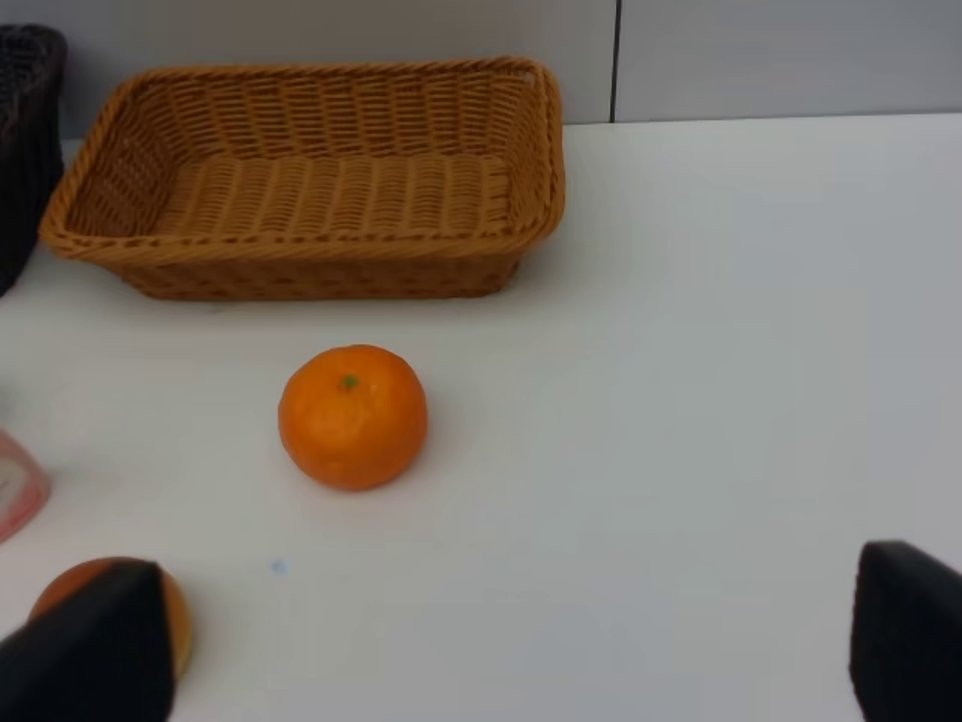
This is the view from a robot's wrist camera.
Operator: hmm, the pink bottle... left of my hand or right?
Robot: left
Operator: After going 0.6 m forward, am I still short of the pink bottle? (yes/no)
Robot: No.
